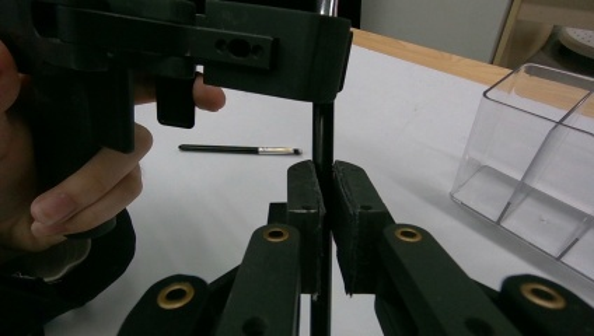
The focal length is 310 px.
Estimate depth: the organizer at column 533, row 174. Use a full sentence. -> From the lens, the organizer at column 533, row 174 is about 19.4 centimetres away.
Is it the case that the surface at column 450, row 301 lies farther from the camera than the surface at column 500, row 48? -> No
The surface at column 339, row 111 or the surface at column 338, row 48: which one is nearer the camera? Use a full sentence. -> Between the surface at column 338, row 48 and the surface at column 339, row 111, the nearer to the camera turns out to be the surface at column 338, row 48.
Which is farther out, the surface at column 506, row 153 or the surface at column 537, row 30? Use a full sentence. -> Comparing the surface at column 506, row 153 with the surface at column 537, row 30, the object at greater depth is the surface at column 537, row 30.
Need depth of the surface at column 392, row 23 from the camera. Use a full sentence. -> The camera sees the surface at column 392, row 23 at a depth of 156.5 centimetres.
